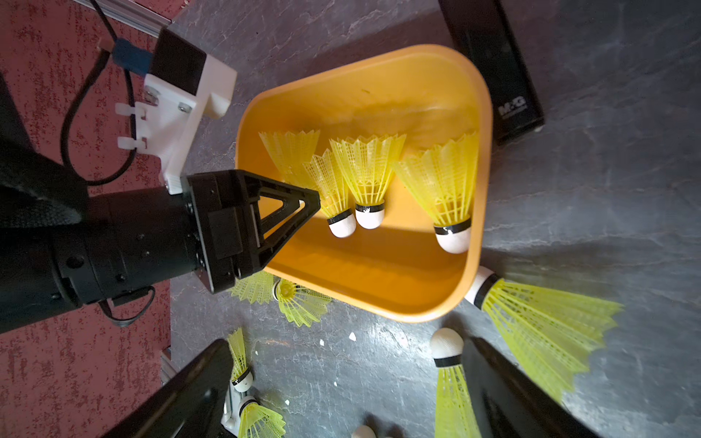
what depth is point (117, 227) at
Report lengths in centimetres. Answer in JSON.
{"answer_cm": 13.1}
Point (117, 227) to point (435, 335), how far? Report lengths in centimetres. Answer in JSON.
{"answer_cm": 22.2}
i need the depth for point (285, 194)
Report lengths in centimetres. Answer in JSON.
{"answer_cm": 19.2}
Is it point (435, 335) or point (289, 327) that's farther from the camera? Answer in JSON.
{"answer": "point (289, 327)"}
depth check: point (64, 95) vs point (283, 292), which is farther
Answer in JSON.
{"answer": "point (64, 95)"}
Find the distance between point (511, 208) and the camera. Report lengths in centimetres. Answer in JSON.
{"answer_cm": 17.9}
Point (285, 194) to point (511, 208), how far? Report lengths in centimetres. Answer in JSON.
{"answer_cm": 16.8}
